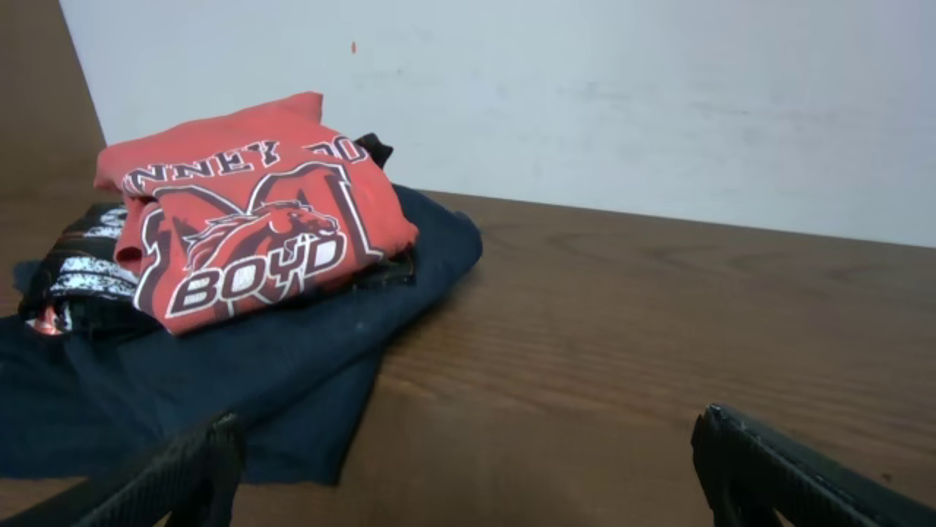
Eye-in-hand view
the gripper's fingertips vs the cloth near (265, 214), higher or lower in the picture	lower
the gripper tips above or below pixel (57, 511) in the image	above
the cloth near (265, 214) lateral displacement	left: 12 centimetres
